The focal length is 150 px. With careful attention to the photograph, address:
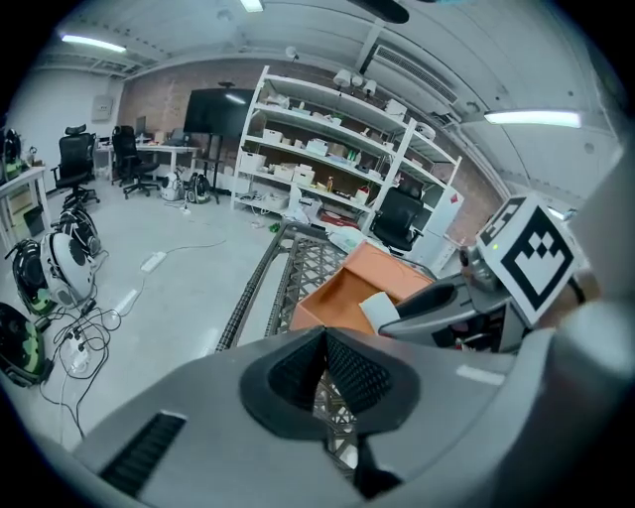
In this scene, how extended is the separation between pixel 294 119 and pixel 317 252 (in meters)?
2.13

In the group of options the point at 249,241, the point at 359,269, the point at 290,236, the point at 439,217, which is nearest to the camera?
the point at 359,269

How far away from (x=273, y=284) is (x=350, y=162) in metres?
1.96

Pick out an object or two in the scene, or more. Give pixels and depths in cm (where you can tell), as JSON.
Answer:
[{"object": "mesh cart", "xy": [289, 267]}, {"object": "box", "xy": [347, 293], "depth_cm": 25.6}, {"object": "white cylinder", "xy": [379, 308], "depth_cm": 15.8}]

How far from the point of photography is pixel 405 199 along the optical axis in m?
1.78

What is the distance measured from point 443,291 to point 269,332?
216 mm

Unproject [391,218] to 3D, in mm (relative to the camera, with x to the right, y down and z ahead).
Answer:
(954, -462, 1898)

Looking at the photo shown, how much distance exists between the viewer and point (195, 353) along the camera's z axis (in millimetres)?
548

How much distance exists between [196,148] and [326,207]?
2.53 metres

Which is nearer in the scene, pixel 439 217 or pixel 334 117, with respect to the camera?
pixel 334 117

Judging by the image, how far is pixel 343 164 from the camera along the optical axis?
1701 millimetres

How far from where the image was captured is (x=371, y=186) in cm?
223.9

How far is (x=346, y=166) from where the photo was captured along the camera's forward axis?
170.3 centimetres

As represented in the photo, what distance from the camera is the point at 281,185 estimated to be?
2.31 meters

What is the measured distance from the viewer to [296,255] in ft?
1.17

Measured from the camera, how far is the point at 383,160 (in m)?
2.09

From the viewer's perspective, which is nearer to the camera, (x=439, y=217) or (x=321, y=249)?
(x=321, y=249)

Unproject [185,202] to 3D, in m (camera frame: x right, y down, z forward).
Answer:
(-1.814, -0.666, 1.536)
